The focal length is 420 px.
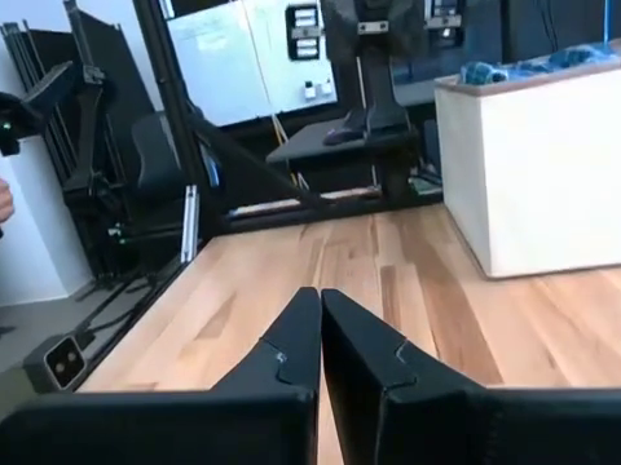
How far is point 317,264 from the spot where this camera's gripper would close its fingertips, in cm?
49.3

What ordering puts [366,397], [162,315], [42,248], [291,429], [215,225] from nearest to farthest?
1. [291,429]
2. [366,397]
3. [162,315]
4. [215,225]
5. [42,248]

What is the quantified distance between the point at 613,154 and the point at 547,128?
6.5 centimetres

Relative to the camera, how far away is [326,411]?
0.33 meters

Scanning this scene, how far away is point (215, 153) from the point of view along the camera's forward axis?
791mm

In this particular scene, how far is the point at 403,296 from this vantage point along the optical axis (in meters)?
0.47

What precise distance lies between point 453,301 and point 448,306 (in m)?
0.01

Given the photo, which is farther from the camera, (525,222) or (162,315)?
(162,315)

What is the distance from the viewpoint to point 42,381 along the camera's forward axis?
1.252ft

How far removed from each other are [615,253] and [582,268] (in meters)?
0.03

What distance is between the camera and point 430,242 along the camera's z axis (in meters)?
0.59

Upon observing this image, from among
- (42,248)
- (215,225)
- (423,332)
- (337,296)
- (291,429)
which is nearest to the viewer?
(291,429)

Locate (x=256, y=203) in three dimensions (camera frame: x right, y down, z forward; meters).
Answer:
(-0.111, -0.059, 0.855)

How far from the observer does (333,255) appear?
62.0 cm

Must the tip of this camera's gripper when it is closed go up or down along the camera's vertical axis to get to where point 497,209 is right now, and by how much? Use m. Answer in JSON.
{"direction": "up", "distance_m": 0.041}

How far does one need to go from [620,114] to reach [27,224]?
2.61 m

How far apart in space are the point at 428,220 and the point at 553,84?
322 millimetres

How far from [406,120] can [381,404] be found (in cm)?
68.6

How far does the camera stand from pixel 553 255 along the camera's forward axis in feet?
1.42

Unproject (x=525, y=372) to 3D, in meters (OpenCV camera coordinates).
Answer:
(0.166, 0.109, 0.330)

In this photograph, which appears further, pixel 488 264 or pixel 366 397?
pixel 488 264

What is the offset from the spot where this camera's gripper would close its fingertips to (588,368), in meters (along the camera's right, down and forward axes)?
(0.203, 0.083, 0.213)

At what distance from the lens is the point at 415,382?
2.41 inches

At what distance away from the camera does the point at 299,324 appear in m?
0.08

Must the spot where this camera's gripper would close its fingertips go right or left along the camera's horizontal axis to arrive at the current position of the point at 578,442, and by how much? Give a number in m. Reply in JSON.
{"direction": "right", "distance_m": 0.019}

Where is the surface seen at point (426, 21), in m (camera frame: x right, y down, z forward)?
(0.120, -0.221, 0.443)

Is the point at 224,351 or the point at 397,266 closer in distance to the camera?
the point at 224,351
